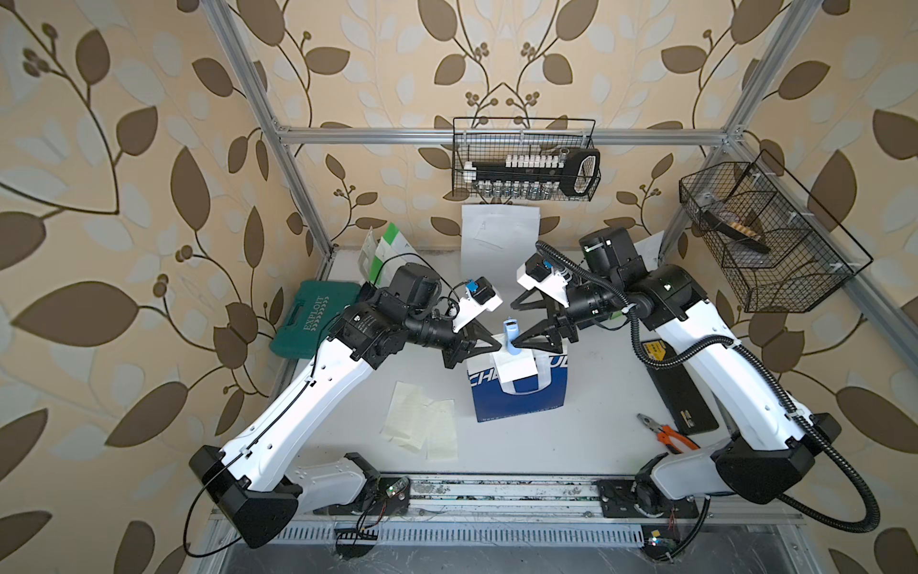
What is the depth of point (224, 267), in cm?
77.3
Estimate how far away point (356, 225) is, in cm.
119.7
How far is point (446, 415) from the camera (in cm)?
87.1
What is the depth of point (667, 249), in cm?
122.1
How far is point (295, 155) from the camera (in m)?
1.007
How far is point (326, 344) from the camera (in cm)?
45.9
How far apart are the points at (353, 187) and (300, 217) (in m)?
0.206
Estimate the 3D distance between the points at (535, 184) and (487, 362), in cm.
46.9
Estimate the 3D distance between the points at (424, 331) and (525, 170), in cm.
51.3
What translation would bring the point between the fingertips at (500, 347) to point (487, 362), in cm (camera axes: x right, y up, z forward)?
-2.1, -3.1, 1.6
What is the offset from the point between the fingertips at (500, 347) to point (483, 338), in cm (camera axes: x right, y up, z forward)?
-3.2, 2.2, -4.2
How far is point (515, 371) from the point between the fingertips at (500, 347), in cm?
6.4
